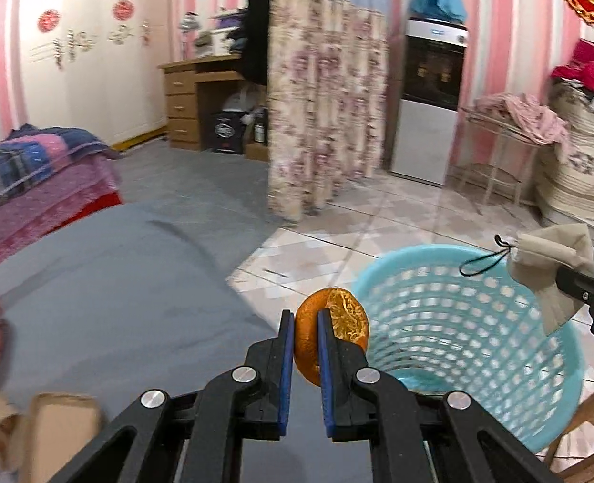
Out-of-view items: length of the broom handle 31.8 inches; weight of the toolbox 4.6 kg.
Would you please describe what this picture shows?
A gripper holds a round orange-brown object beside a plastic basket and a grey surface, in a room with a bed, a wardrobe, a desk and a patterned curtain.

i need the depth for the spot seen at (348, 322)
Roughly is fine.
0.12 m.

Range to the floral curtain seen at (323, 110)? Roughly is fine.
1.07 m.

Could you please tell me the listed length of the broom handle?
The broom handle is listed as 31.8 inches long.

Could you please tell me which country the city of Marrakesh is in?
Morocco

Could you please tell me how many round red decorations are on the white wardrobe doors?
There are two round red decorations on the wardrobe doors.

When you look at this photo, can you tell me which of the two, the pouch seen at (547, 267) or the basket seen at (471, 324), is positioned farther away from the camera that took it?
The basket.

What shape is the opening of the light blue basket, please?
The opening of the basket is round.

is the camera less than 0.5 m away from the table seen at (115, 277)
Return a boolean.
True

